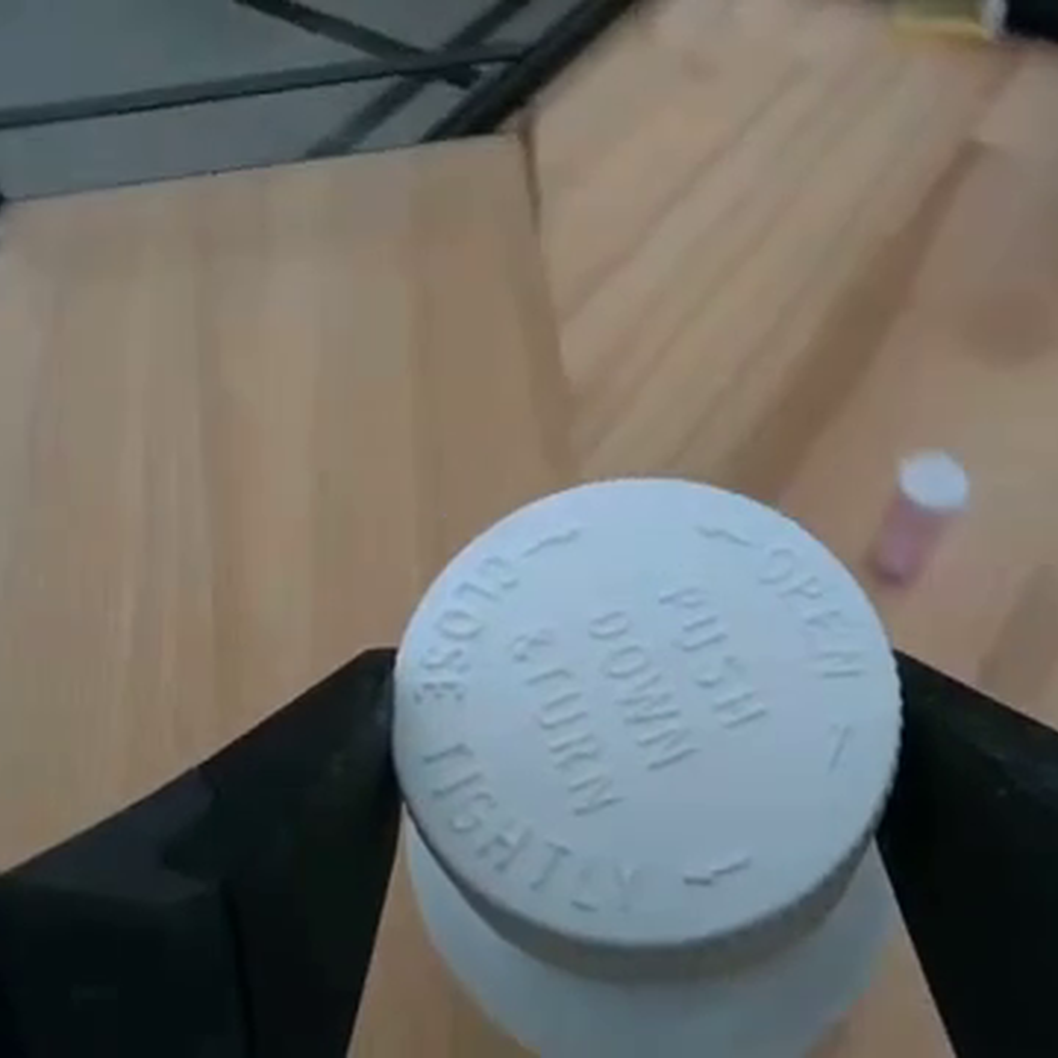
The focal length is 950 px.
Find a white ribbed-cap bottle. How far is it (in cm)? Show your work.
Position in the image: (648, 686)
Opposite edges: (398, 767), (894, 767)
Span in the image = 894 − 398 = 496 px
Real span ≈ 4.6 cm
Distance = focal length × real span / span in the image = 950 × 4.6 / 496 = 8.8 cm
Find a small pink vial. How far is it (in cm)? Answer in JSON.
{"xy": [936, 489], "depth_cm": 35.9}
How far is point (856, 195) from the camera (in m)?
0.539
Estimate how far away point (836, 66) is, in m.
0.604
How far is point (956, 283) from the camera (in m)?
0.499
